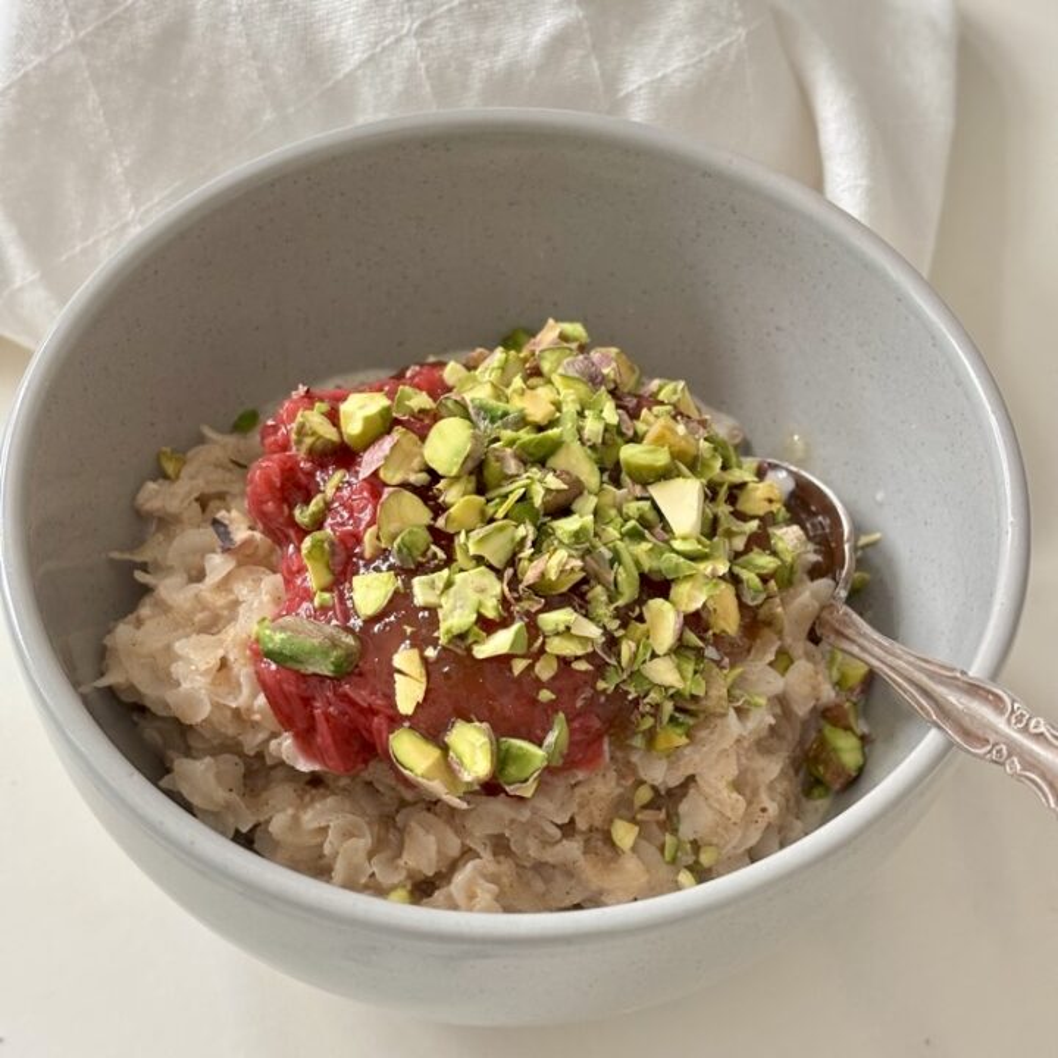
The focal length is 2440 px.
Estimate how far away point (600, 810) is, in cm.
35.1
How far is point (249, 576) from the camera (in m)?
0.371
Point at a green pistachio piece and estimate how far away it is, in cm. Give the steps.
Position in the image: (309, 645)
Edge pixels: (254, 634), (359, 657)
Apparent size = sqrt((359 - 254)^2 + (657 - 634)^2) = 107 px
Physical size: about 1.5 cm
Depth = focal length * physical size / apparent size = 2440 * 1.5 / 107 = 34.2 cm
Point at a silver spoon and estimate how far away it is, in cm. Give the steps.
Position in the image: (911, 670)
Edge pixels: (758, 462), (1055, 811)
Apparent size = sqrt((1055 - 758)^2 + (811 - 462)^2) = 458 px
Physical size: about 6.4 cm
Depth = focal length * physical size / apparent size = 2440 * 6.4 / 458 = 34.1 cm
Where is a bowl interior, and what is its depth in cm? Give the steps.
Position in the image: (485, 276)
Edge pixels: (59, 335), (977, 387)
Apparent size = sqrt((977 - 59)^2 + (387 - 335)^2) = 919 px
Physical size: about 15.0 cm
Depth = focal length * physical size / apparent size = 2440 * 15.0 / 919 = 39.8 cm
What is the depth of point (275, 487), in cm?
36.6
